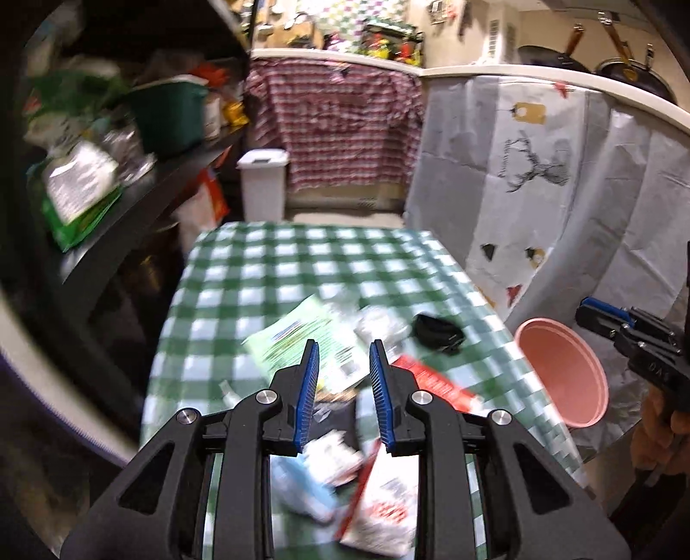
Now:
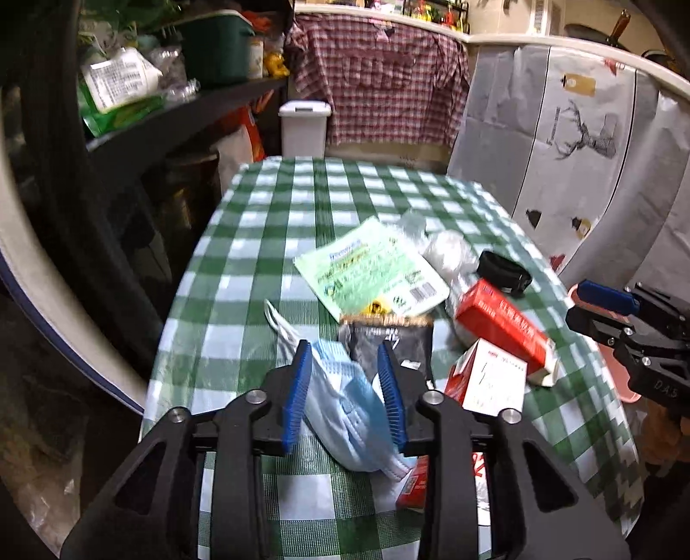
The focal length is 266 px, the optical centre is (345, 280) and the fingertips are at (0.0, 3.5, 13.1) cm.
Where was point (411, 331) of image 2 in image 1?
[340, 403]
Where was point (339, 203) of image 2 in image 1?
[286, 275]
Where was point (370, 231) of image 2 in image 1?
[309, 310]
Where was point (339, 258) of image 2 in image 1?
[281, 338]
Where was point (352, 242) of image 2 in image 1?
[293, 322]
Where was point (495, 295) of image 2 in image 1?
[416, 366]
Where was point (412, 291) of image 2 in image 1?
[341, 368]
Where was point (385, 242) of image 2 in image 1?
[321, 321]
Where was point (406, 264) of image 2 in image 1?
[337, 342]
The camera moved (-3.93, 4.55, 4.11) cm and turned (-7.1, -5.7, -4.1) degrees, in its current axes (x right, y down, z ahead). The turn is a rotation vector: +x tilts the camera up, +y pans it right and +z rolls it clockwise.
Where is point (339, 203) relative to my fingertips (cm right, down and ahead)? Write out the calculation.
In image 1: (286, 275)
Lens distortion: too large to triangulate
Depth ≈ 35.4 cm
Right of the camera ≈ -0.9 cm
Down from the camera ≈ -10.7 cm
From the fingertips = (right, down, depth) - fingertips = (-0.9, -10.7, 35.4) - (0.0, 3.5, 13.1) = (-0.9, -14.2, 22.3) cm
Between the fingers? no
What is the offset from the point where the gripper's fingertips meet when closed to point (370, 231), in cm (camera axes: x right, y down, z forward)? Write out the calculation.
In image 1: (309, 310)
Lens distortion: small
Without the rotation = (309, 310) rotated by (7.1, 5.7, 4.1) degrees = (335, 275)
Disparity in y = 275 - 231 = 44 px
Pixels from centre = 275 - 280 = -5 px
Depth = (focal length · move down - pixels from centre · move ahead) / disparity = (266 · 4.55 - (-5) · 4.11) / 44 = (1210.3 - (-20.55)) / 44 = 1230.85 / 44 = 28.0 cm
Right of the camera ≈ 2.7 cm
Down from the camera ≈ -5.3 cm
From the fingertips = (right, down, depth) - fingertips = (2.7, -5.3, 28.0) - (0.0, 3.5, 13.1) = (2.7, -8.8, 14.9) cm
Between the fingers? no
